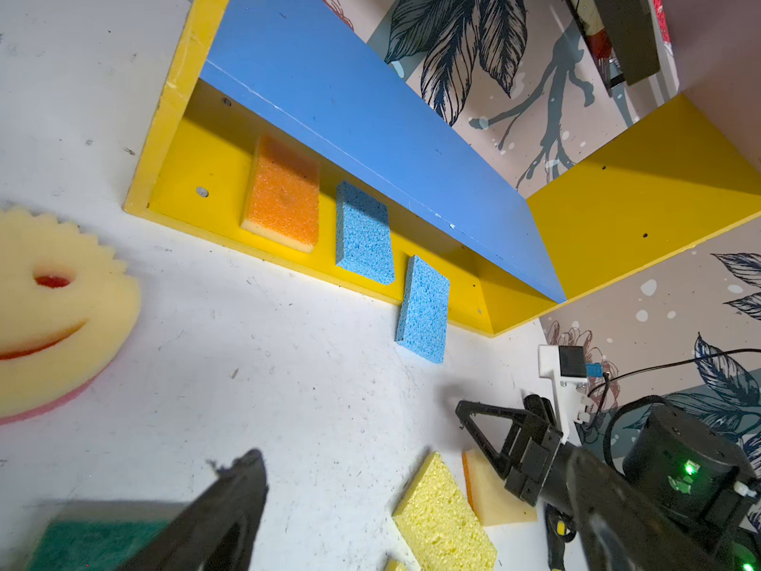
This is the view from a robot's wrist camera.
Query: I need to know whether the tan sponge at (495, 494) is less than 5.7 inches from the hand's fingertips. Return JSON.
Result: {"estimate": false}
Query: What's the left-right separation from the fingertips to the smiley sponge at (35, 317), in inches? Return JSON. Positive means right.
Result: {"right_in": -7.4}
Query: Along the gripper's pointing direction, would the smiley sponge at (35, 317) lie beyond a 5 inches advance? Return JSON.
Result: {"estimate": false}
